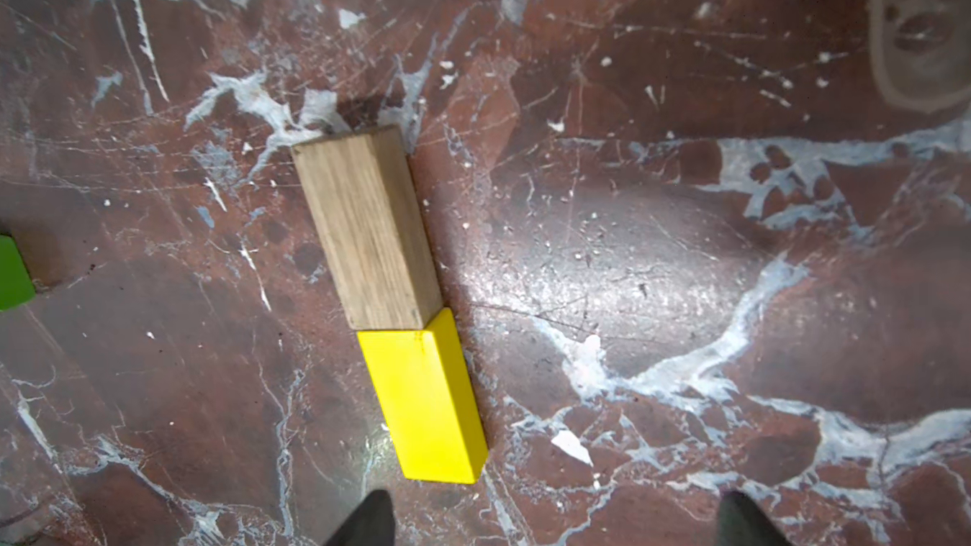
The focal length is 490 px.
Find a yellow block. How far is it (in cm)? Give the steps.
Position in the image: (425, 394)
Edges: (384, 416), (473, 392)
Apparent size = √((473 − 384)² + (416 − 392)²) = 92 px
Physical size ≈ 3.3 cm
Depth = focal length × physical size ÷ apparent size = 490 × 3.3 ÷ 92 = 17.6 cm
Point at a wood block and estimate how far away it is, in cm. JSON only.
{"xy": [367, 231], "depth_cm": 14.8}
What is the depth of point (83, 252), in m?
0.211
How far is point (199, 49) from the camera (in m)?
0.159
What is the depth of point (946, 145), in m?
0.115
